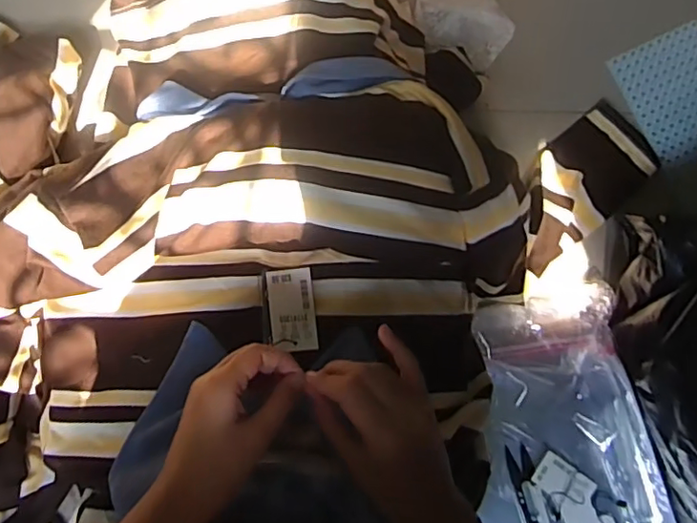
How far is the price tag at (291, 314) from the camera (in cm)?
45.3
